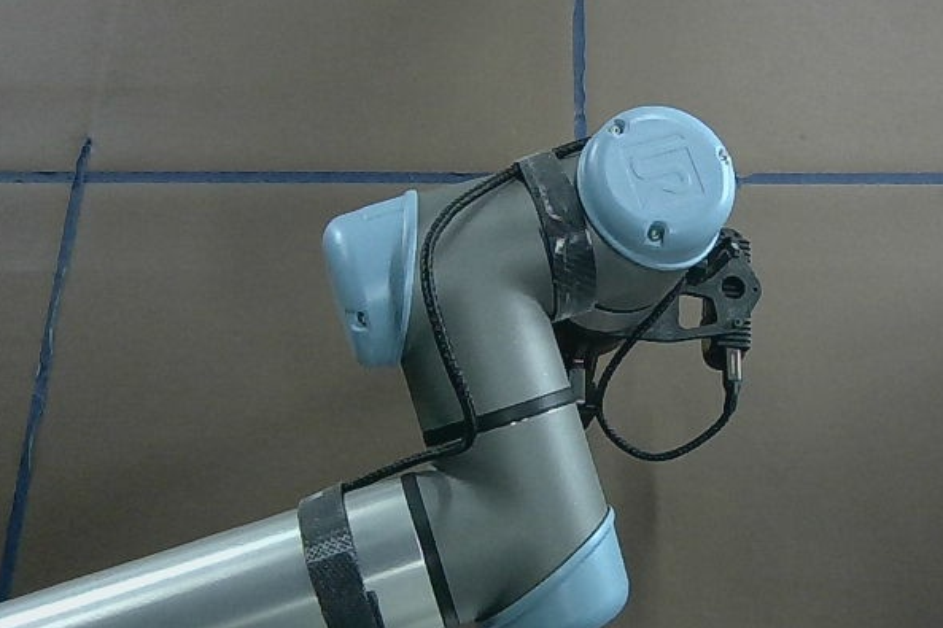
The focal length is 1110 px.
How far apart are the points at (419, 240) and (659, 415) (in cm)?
36.6
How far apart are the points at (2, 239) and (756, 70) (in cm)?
62.3
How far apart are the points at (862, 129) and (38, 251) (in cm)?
66.7
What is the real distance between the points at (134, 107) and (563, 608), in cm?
64.1
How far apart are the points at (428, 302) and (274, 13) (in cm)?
55.0
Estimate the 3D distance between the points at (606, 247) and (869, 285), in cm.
39.4
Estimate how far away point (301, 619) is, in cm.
48.0
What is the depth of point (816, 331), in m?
0.855
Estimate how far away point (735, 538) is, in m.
0.796
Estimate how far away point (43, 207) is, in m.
0.889
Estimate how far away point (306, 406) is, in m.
0.828
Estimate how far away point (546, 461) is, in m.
0.507
